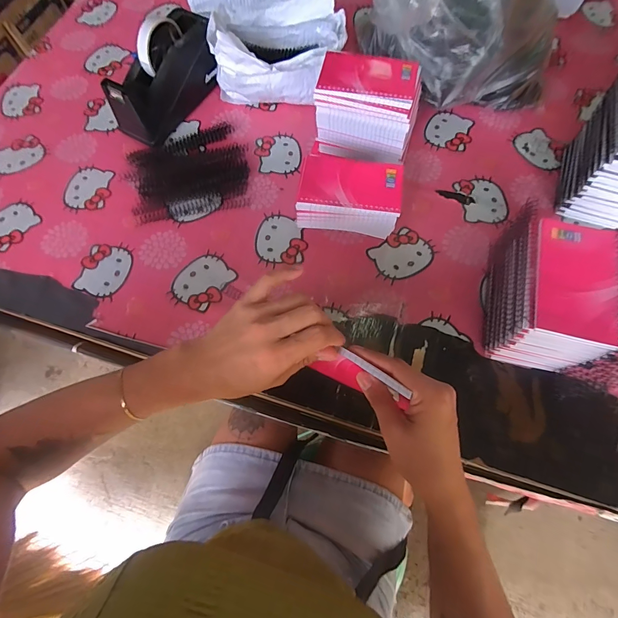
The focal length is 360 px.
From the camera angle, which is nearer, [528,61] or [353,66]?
[353,66]

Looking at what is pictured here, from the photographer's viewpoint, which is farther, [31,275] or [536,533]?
[536,533]

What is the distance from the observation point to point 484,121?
0.597 meters

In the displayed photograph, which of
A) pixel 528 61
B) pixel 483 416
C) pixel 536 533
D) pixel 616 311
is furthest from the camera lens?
pixel 536 533

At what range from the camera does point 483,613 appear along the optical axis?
0.302 m

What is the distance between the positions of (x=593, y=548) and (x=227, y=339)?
1.466 m

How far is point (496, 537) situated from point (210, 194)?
1.321 metres

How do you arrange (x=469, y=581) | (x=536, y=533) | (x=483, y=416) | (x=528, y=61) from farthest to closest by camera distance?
(x=536, y=533) > (x=528, y=61) > (x=483, y=416) > (x=469, y=581)

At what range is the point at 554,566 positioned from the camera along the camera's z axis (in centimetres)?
112.2

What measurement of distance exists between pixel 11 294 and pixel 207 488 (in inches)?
15.53

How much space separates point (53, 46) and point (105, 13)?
0.128 m

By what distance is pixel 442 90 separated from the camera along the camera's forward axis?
54.3cm

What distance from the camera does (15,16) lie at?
1639 millimetres

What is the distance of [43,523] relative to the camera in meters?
1.166

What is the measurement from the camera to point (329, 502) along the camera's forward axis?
530 millimetres

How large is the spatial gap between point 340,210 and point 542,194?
32.4cm

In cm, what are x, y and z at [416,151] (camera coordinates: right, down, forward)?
(17.2, -25.0, 57.5)

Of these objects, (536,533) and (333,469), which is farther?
(536,533)

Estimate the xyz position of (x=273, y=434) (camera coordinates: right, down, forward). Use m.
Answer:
(-0.058, 0.204, 0.587)

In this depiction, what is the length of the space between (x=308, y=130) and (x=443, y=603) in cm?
64.3

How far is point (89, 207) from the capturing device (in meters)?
0.555

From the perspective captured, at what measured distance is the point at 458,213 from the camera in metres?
0.532

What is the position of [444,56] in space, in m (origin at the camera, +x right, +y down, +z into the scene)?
(0.195, -0.363, 0.520)
